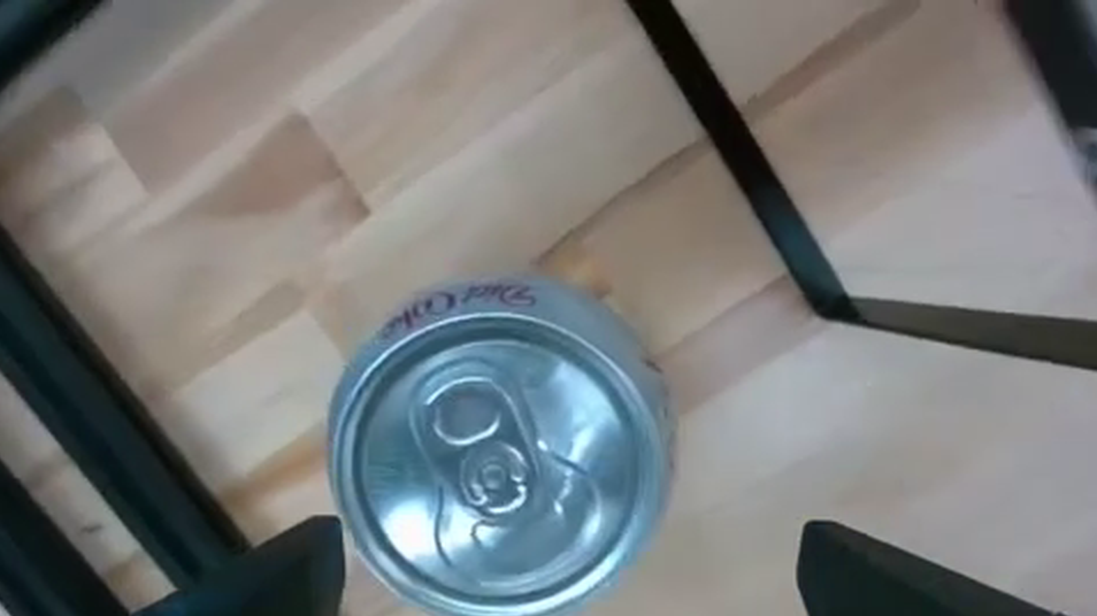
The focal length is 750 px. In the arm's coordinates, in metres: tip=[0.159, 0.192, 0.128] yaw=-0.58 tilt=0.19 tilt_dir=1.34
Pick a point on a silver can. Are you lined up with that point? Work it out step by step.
Silver can: at (502, 417)
Where the gripper would land: (572, 520)
Gap right in the picture ≈ -0.012 m
Gap up in the picture ≈ 0.018 m
Picture right, in the arm's axes = (cos(yaw), sin(yaw)) = (cos(-0.58), sin(-0.58)) = (0.836, -0.548)
Picture up, in the arm's axes = (-sin(yaw), cos(yaw)) = (0.548, 0.836)
Move = gap right × picture right + gap up × picture up = -0.012 × (0.836, -0.548) + 0.018 × (0.548, 0.836) = (0.000, 0.022) m
Goal = tip + move = (0.159, 0.192) + (0.000, 0.022) = (0.159, 0.214) m
Distance to move = √(0.000² + 0.022²) = 0.022 m
Lined up (within 0.02 m)? 0.022 ≥ 0.02, so no
